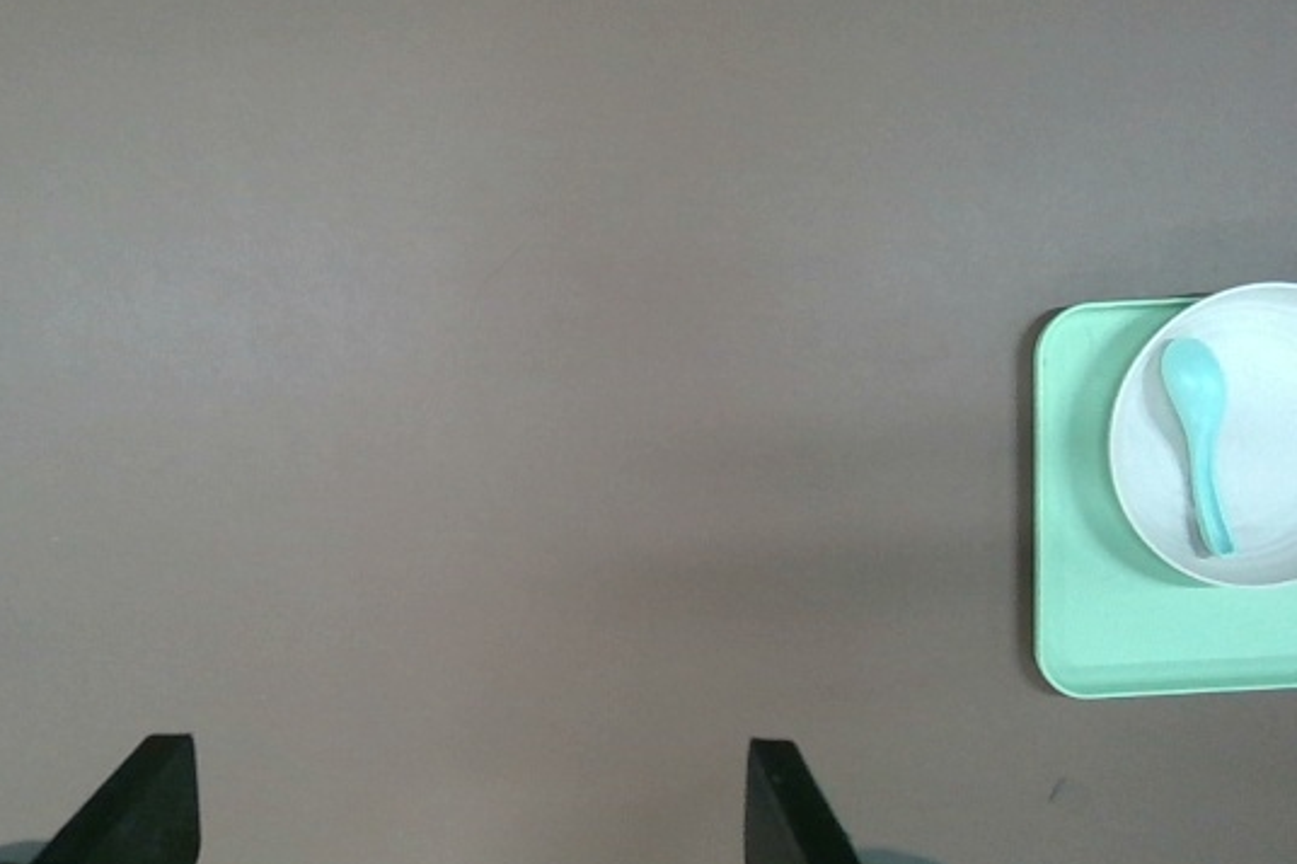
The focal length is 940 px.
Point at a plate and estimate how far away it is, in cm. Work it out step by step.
Pixel: (1244, 325)
Edge pixels: (1202, 301), (1202, 579)
Size in the image = 579 - 301 = 278 px
True size ~ 18.2 cm
Distance = focal length * true size / size in the image = 940 * 18.2 / 278 = 61.5 cm
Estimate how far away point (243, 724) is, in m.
0.64
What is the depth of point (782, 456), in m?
0.62
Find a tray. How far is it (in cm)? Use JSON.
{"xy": [1128, 628], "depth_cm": 63.2}
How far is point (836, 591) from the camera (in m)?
0.63
